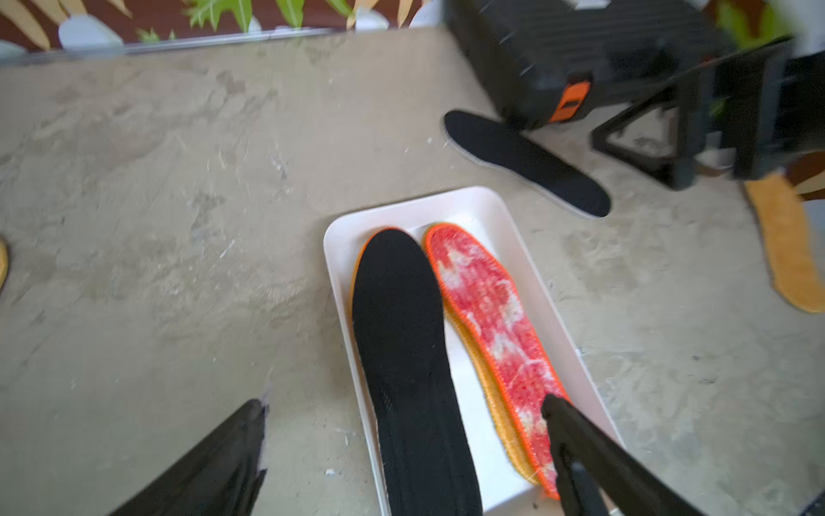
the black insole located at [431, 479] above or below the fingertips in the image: below
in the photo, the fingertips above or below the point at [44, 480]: above
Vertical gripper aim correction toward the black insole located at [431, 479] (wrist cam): down
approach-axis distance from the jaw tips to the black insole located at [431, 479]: 5.6 cm
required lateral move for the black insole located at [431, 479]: right
